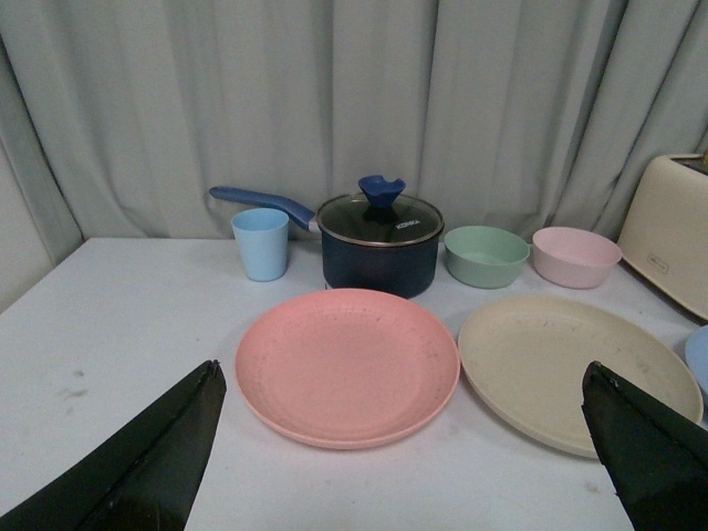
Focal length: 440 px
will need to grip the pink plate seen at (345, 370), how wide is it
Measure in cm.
21.8
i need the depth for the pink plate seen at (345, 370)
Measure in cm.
46.5
